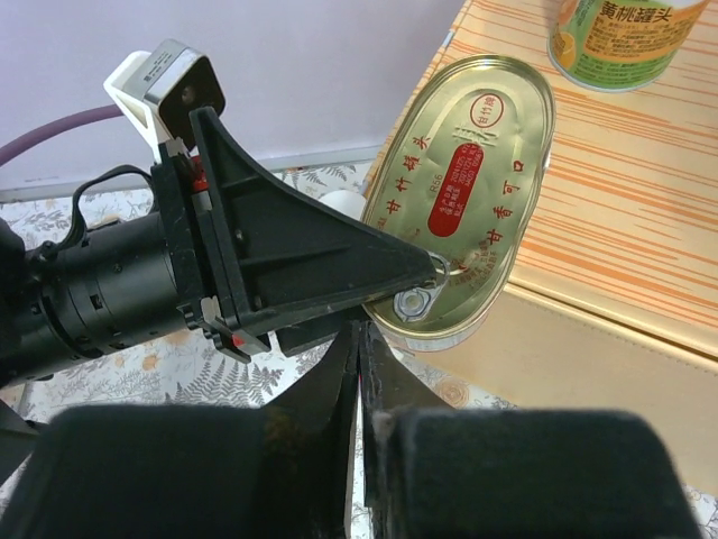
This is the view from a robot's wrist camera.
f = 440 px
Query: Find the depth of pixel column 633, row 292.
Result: Maybe 21.6 cm.
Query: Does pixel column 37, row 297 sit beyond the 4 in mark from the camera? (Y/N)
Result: Y
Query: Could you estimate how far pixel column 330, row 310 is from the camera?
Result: Its depth is about 18.4 cm.
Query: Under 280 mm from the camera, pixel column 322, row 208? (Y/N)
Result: Y
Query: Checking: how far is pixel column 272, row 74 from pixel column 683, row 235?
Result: Just about 47.2 cm.
